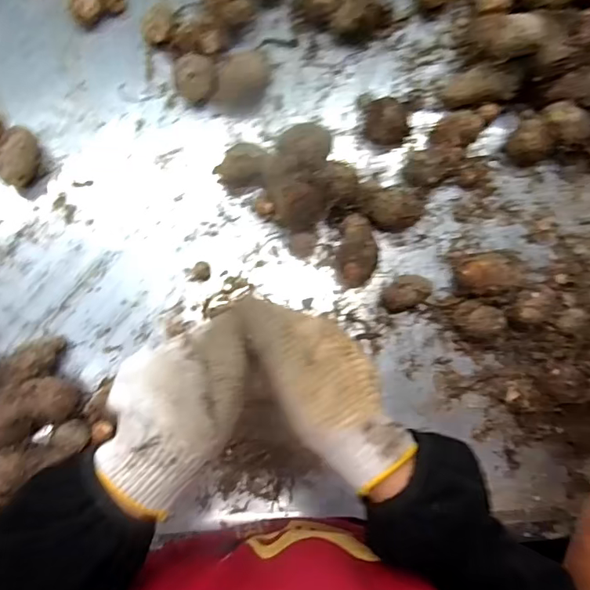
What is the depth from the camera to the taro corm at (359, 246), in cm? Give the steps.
Edge pixels: (360, 215), (347, 288)
Physical size across the line of sight ≈ 7.7 cm
Apparent size = sqrt((360 - 347)^2 + (288 - 215)^2) = 74 px
Focal length ≈ 500 px
Distance = focal length * physical size / apparent size = 500 * 7.7 / 74 = 52.0 cm
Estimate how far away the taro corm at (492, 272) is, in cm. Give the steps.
Edge pixels: (452, 274), (524, 274)
Physical size across the line of sight ≈ 7.4 cm
Apparent size = 524 - 452 = 72 px
Distance = focal length * physical size / apparent size = 500 * 7.4 / 72 = 51.4 cm
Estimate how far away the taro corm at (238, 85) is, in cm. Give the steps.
Edge pixels: (241, 50), (241, 113)
Physical size across the line of sight ≈ 6.8 cm
Apparent size = 113 - 50 = 63 px
Distance = focal length * physical size / apparent size = 500 * 6.8 / 63 = 54.0 cm
